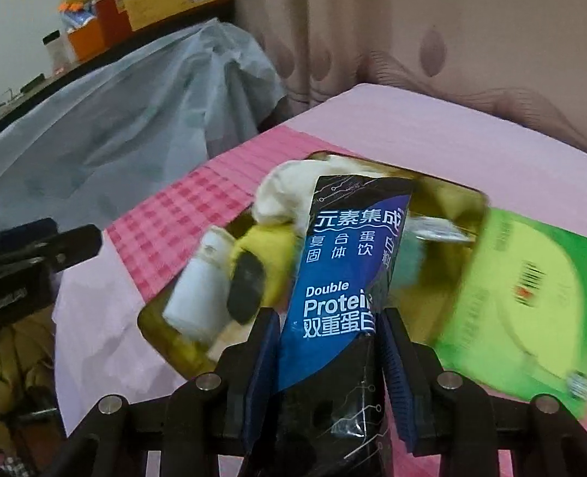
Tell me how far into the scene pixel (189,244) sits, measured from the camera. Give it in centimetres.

33.5 centimetres

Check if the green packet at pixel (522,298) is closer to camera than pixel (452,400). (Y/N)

N

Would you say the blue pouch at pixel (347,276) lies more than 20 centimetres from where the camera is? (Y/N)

N

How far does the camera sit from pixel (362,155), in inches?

15.6 inches

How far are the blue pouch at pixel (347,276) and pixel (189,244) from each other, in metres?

0.250 metres

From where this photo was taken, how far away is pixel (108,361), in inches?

9.8 inches

